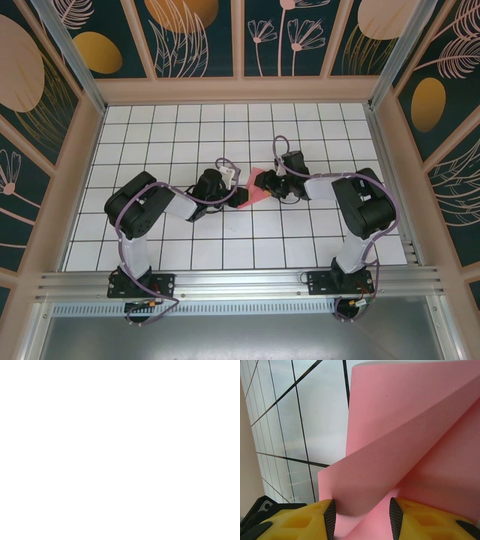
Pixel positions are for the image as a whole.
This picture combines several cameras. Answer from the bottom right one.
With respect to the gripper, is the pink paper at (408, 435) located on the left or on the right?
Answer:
Right.
